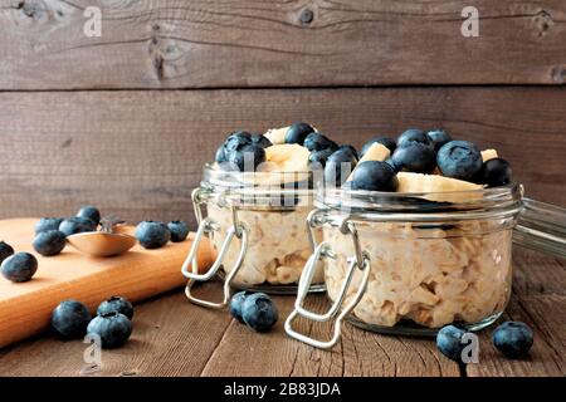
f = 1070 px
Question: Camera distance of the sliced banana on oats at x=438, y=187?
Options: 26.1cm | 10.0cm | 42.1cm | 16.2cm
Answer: 42.1cm

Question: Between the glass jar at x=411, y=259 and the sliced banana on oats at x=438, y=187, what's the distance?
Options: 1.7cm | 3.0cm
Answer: 3.0cm

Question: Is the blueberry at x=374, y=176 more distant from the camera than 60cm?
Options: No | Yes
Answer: No

